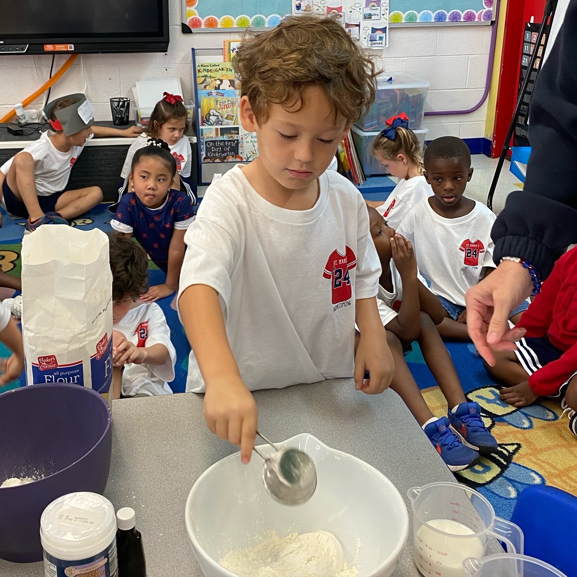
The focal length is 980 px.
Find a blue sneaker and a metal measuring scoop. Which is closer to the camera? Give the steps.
Blue sneaker: at (450, 445), depth ~ 225.6 cm
Metal measuring scoop: at (288, 474), depth ~ 132.8 cm
Comparison: 132.8 < 225.6
Closer: metal measuring scoop
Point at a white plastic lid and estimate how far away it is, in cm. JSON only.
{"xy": [77, 526], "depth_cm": 116.3}
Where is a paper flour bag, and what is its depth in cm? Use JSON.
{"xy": [67, 307], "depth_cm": 139.9}
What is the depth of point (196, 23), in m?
4.43
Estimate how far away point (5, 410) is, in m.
1.37
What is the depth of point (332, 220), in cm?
172.8
